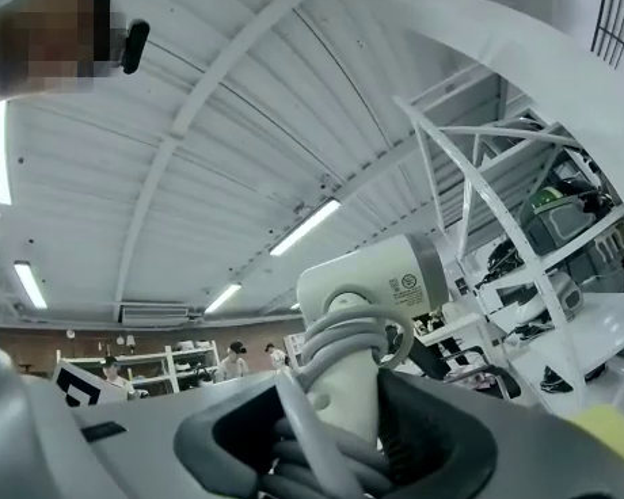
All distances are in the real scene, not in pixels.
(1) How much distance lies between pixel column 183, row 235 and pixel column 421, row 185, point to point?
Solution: The distance from pixel column 183, row 235 to pixel column 421, row 185 is 370.3 cm.
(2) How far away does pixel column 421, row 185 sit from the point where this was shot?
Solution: The z-distance from the camera to pixel column 421, row 185 is 317.5 cm.
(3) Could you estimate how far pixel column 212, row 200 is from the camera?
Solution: Relative to the camera, pixel column 212, row 200 sits at a depth of 223.5 cm.
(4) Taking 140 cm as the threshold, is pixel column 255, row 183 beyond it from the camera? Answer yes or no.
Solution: Yes
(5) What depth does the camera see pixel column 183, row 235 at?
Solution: Along the camera's viewing axis, pixel column 183, row 235 is 251.2 cm out.
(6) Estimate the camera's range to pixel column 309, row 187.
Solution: Pixel column 309, row 187 is at a depth of 259.9 cm.
